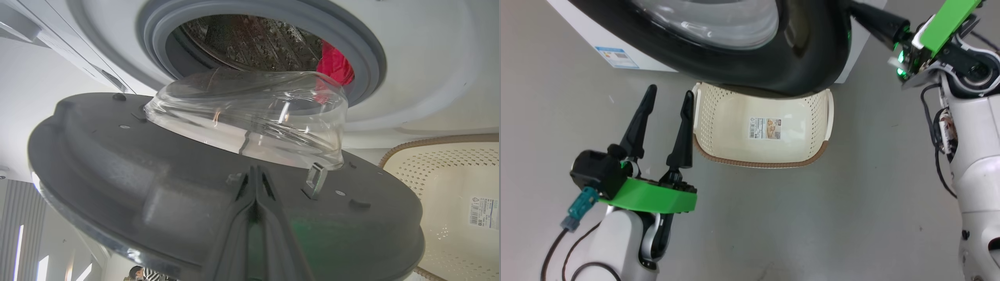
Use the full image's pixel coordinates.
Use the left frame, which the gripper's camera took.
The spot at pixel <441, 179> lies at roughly 0.34 metres from the camera.
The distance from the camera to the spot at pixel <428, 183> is 0.35 metres.
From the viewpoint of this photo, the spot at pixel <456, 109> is 0.24 metres away.
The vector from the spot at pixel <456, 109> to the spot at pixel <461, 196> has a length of 0.21 metres.
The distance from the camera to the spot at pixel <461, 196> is 0.34 metres.
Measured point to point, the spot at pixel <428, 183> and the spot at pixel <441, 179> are 0.02 metres apart.
